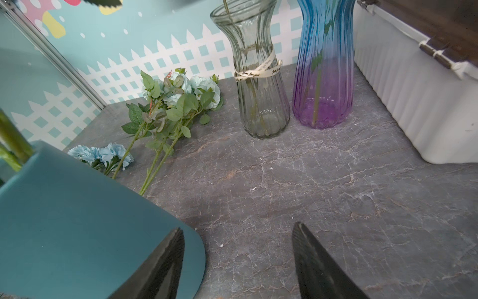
Q1. Where does the cream ribbon sit laterally compared with the fingertips?
A1. right 3.6 centimeters

Q2. how much do we shift the wrist sideways to center the fingers on the blue vase at <324, 72>
A2. right 14.0 centimeters

Q3. From the camera, how far is the cream ribbon?
A3. around 26.4 centimeters

